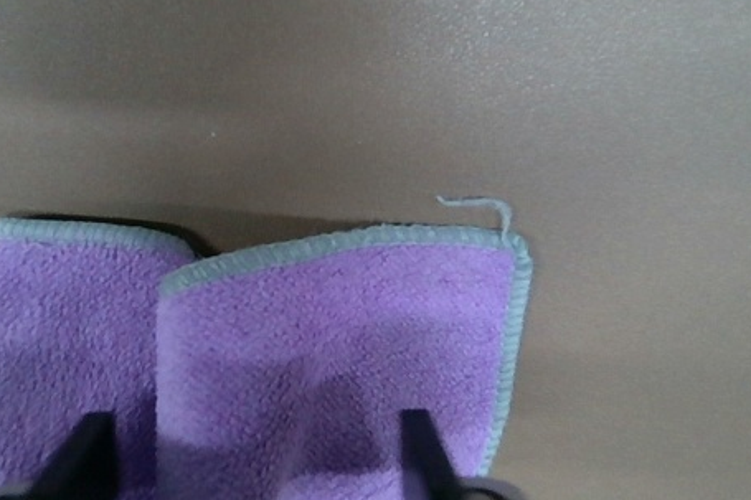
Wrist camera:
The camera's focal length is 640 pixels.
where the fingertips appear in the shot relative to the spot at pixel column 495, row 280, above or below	below
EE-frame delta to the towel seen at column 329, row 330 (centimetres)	right by 1.8; up by 2.9; back by 0.7
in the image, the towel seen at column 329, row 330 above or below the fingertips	above
